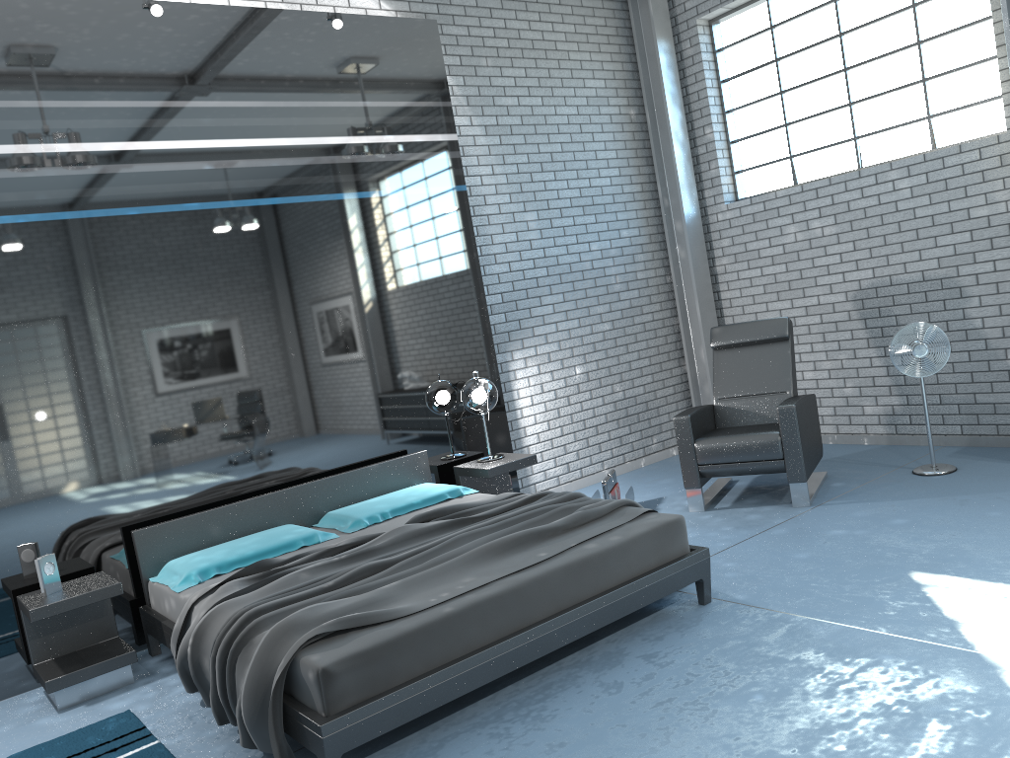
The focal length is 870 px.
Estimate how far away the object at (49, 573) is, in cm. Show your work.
Edge pixels: (46, 554), (56, 600)
Real size ≈ 22.5 cm
Size in the image = √((56 - 46)² + (600 - 554)²) = 47 px
Depth = focal length × real size / size in the image = 870 × 22.5 / 47 = 416.5 cm
